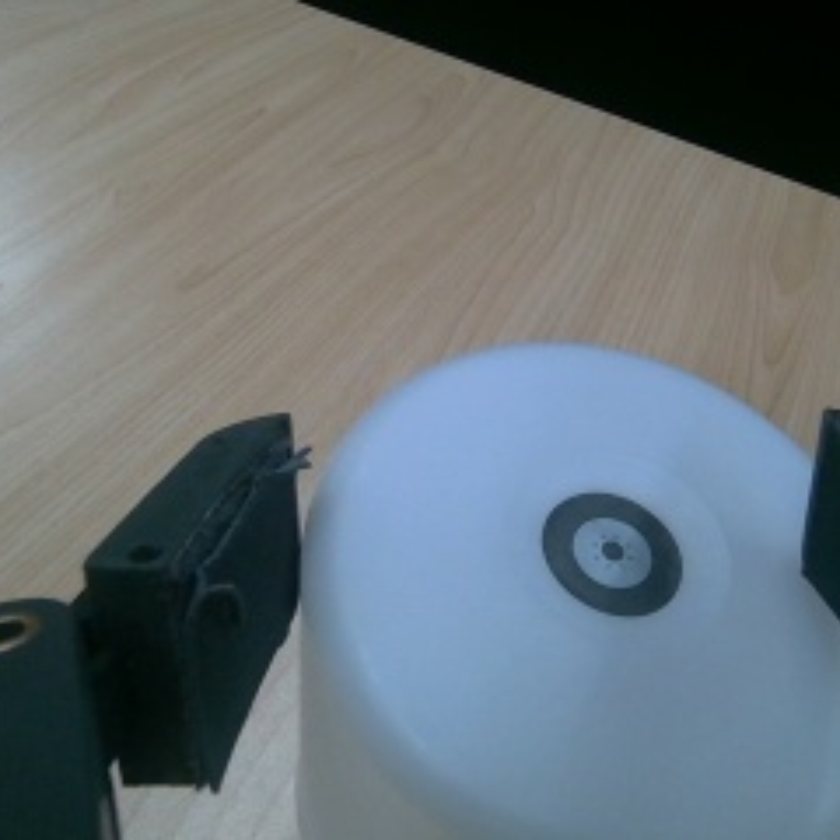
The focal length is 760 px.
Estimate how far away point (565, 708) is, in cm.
8.0
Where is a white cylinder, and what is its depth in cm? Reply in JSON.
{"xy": [589, 673], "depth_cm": 8.2}
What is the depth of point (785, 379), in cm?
32.2
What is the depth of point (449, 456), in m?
0.098
